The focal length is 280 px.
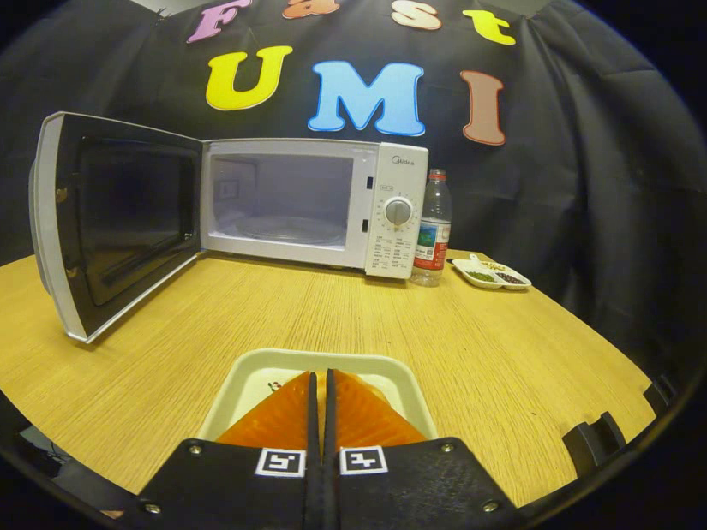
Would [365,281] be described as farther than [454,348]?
Yes

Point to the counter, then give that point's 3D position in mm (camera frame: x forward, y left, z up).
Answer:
[108, 355], at (178, 232, -103)

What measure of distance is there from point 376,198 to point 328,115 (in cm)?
47.4

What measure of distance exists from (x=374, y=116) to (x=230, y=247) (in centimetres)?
56.0

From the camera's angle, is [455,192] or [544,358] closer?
[544,358]

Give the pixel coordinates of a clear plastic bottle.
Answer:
[434,227]

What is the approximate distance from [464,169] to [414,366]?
690mm

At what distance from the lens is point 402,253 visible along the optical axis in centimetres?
43.9

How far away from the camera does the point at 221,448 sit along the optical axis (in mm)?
62

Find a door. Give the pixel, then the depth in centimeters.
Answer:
[118, 223], 23.1 centimeters

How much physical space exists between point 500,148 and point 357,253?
0.628m

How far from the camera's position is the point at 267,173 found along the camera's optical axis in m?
0.479

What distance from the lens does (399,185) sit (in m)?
0.397

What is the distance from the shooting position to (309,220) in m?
0.515

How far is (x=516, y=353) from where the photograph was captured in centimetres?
27.9

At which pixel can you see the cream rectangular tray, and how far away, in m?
(254, 377), 0.205 m

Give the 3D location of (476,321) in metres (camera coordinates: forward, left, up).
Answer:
(0.358, -0.173, -0.089)

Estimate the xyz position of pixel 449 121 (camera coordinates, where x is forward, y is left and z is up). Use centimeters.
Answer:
(67.4, -28.9, 46.9)

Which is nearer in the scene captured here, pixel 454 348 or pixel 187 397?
pixel 187 397

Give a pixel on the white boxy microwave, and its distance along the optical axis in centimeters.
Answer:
[314,202], 50.0 centimeters

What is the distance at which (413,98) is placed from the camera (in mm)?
652

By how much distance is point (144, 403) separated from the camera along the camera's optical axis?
0.467ft
